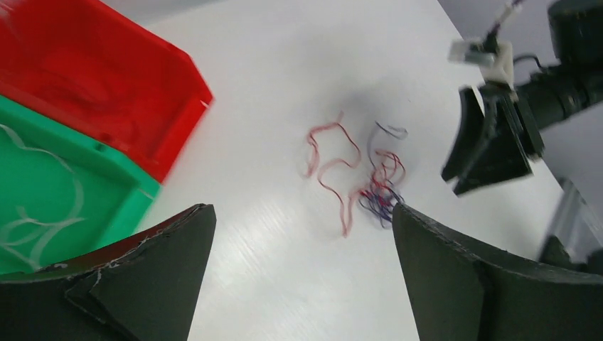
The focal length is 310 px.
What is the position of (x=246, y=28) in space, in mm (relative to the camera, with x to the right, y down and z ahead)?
(-89, -212, 447)

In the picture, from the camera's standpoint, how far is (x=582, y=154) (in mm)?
735

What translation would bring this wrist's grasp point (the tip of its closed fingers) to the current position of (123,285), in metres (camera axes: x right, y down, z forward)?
(-0.044, 0.010, -0.075)

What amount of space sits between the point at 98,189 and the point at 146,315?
0.274 meters

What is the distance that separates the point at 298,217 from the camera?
416 millimetres

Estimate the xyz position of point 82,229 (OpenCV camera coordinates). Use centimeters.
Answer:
(-21.6, 5.5, 28.9)

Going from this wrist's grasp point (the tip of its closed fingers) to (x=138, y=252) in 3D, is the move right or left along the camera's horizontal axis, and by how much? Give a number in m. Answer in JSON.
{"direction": "left", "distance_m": 0.045}

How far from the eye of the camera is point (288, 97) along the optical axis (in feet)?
1.479

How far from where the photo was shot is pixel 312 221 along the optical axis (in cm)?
42.5

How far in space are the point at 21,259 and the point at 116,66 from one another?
0.212 meters

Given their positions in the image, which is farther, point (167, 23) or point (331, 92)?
point (331, 92)

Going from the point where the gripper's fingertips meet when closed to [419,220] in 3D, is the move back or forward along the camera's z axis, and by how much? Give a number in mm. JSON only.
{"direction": "back", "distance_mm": 35}

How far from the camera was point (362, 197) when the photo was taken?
18.57 inches

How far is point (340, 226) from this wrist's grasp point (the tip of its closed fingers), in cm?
30.3

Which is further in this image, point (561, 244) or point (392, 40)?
point (561, 244)

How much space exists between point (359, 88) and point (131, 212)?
39.4cm

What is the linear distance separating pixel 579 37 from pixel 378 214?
31.2cm

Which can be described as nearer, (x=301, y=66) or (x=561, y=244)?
(x=301, y=66)

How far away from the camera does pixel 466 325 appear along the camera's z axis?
79 mm

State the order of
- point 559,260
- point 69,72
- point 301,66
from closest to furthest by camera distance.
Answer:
point 69,72 → point 301,66 → point 559,260

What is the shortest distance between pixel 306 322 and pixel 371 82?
40.0cm

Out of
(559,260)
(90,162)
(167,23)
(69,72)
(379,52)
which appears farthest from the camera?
(559,260)

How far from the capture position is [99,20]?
289 mm

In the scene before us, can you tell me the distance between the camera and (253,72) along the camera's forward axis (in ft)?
1.421

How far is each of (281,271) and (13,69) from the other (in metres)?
0.337

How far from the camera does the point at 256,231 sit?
1.257 ft

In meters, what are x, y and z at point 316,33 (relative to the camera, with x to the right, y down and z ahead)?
(0.016, -0.231, 0.508)
